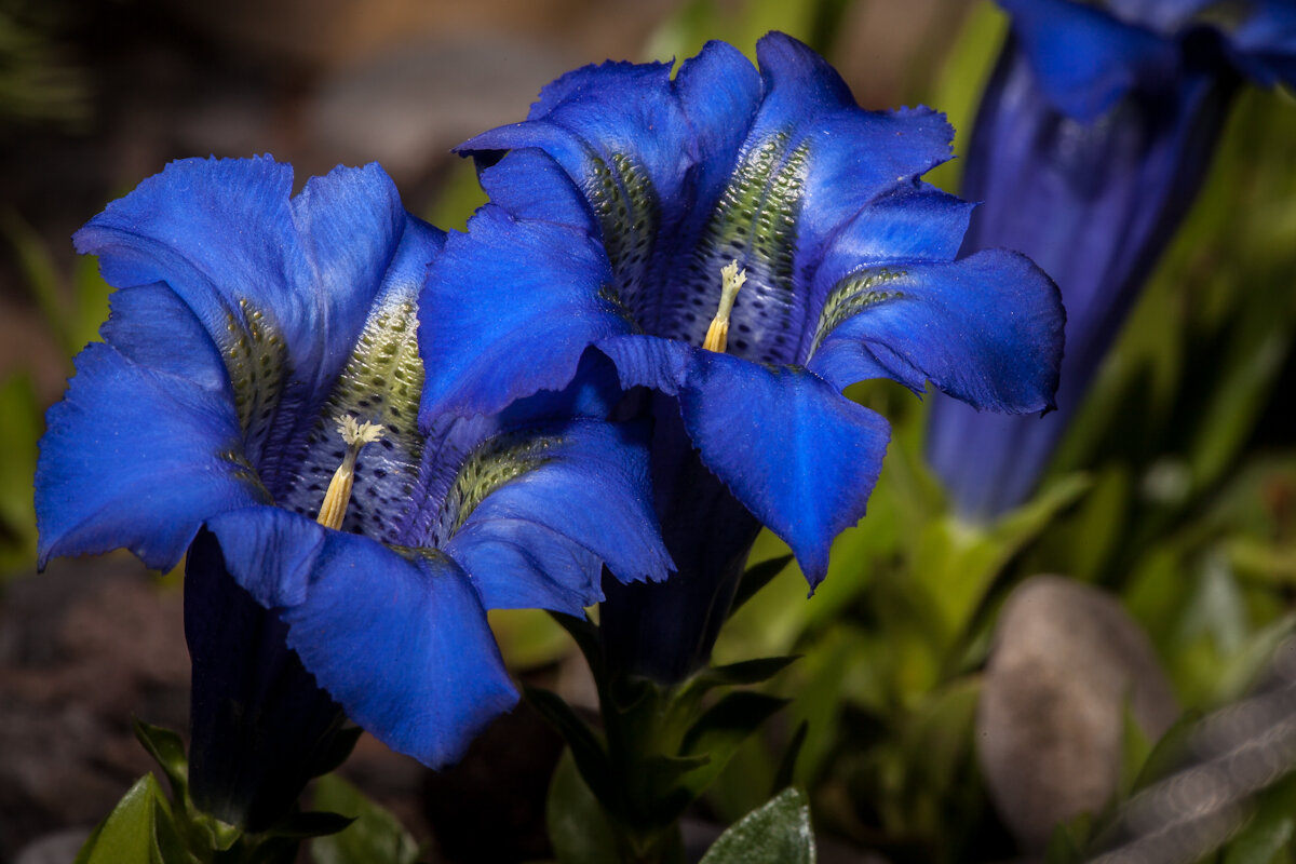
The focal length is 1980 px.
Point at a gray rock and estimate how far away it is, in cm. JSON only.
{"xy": [1063, 703], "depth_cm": 24.4}
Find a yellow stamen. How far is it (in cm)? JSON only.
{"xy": [346, 469], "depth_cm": 15.9}
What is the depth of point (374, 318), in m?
0.163
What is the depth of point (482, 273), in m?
0.144
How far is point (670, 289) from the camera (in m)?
0.178
